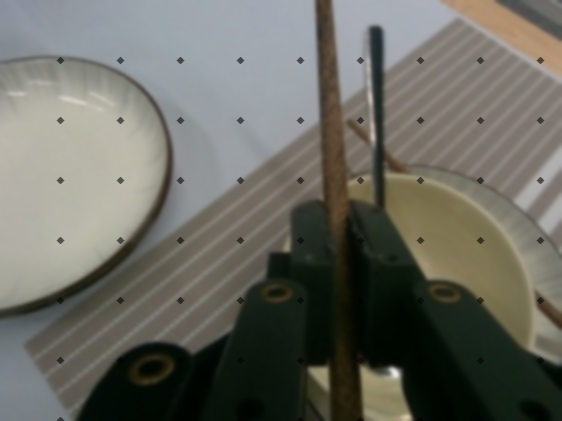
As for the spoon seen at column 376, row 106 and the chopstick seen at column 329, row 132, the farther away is the spoon.
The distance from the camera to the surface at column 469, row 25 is 366 millimetres.
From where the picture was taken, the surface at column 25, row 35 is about 344 millimetres away.
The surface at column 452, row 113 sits 317 millimetres from the camera.
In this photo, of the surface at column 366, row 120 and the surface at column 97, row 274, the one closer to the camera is the surface at column 97, row 274.
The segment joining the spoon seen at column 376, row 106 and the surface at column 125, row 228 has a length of 169 millimetres.
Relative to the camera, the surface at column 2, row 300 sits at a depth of 217 millimetres.
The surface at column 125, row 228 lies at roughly 245 millimetres from the camera.
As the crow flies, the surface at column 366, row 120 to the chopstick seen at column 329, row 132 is 205 millimetres.
